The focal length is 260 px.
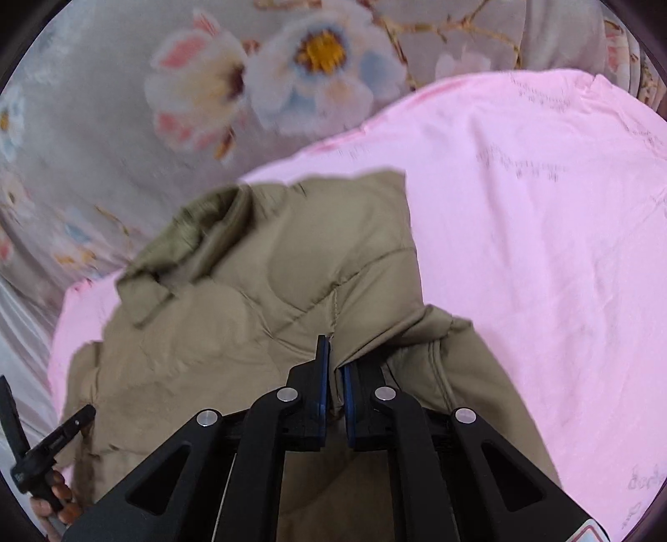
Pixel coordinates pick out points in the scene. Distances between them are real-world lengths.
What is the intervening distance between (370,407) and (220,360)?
125 mm

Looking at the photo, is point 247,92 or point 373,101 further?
point 373,101

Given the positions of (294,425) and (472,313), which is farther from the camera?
(472,313)

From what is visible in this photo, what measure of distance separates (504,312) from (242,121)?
0.377 metres

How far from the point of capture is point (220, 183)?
1.230ft

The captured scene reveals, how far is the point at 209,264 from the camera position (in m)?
0.209

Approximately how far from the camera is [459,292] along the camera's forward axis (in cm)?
14.7

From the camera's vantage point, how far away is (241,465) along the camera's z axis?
0.046 meters

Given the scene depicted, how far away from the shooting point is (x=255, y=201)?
219mm

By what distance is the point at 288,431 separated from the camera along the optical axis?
0.211 ft

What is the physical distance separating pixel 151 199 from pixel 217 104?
0.693ft

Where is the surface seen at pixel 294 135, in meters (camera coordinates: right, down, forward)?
(-0.061, -0.214, 0.339)

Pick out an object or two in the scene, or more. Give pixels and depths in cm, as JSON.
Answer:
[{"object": "smooth pink sheet", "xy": [542, 249], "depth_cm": 13.3}]

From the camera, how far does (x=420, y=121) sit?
283mm

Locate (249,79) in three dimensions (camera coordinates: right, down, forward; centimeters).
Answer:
(-11.2, -26.1, 24.9)

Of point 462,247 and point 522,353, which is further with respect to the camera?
point 462,247

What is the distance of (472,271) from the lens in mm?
150

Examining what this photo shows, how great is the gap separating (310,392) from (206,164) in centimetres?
39.0
